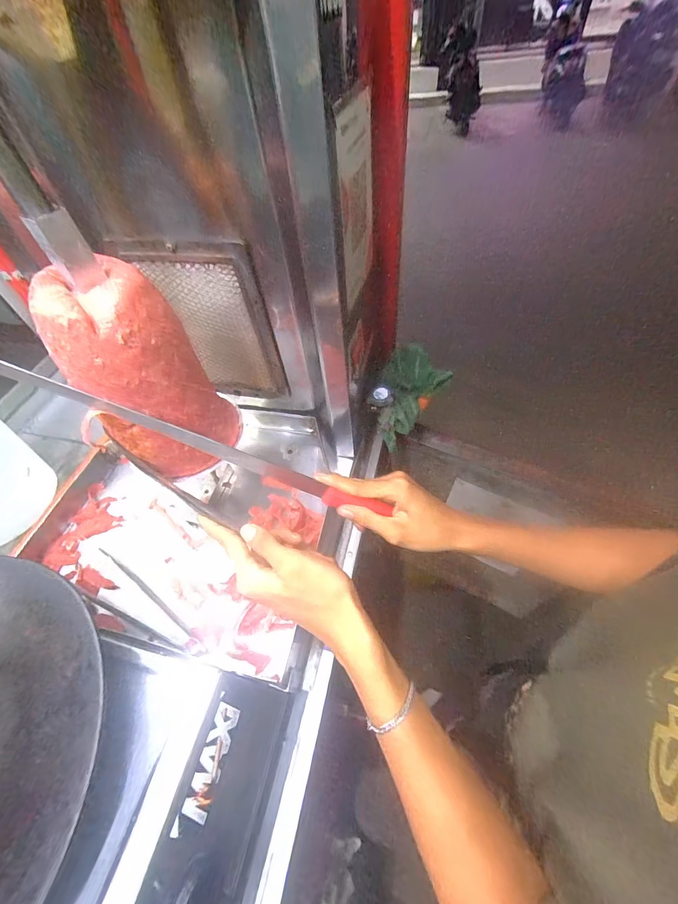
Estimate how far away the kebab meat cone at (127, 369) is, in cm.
34.4
